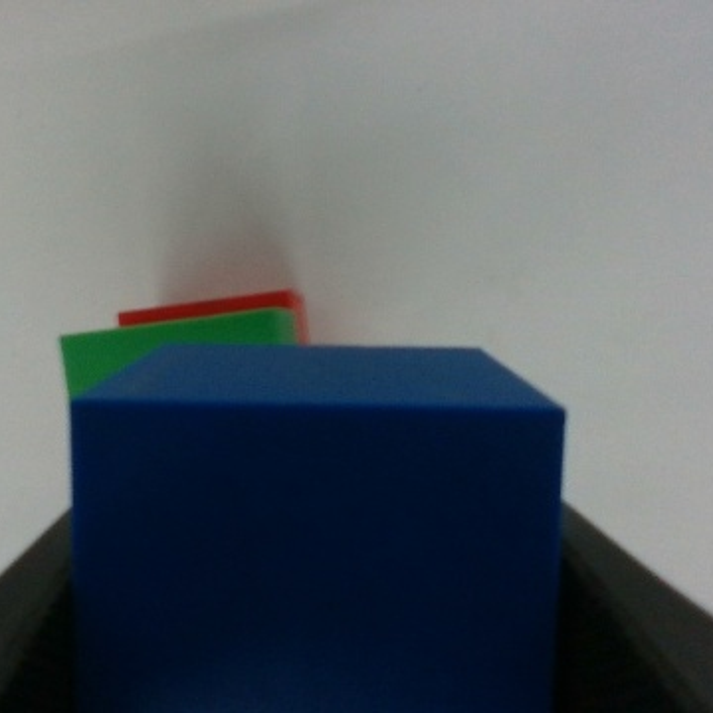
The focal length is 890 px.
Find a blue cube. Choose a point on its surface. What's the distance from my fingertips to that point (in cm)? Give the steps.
Where the fingertips would meet: pixel (319, 602), depth ≈ 11.9 cm
Blue cube: pixel (317, 525), depth ≈ 10.1 cm
Ahead = object depth - fingertip depth = 10.1 - 11.9 = -1.8 cm
Right of the fingertips ≈ -0.1 cm
Down from the fingertips ≈ -1.3 cm
Distance = √(ahead² + right² + down²) = √((-1.8)² + (-0.1)² + (-1.3)²) = 2.2 cm
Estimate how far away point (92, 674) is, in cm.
10.2
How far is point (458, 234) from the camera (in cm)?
28.4
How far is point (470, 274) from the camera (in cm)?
28.4
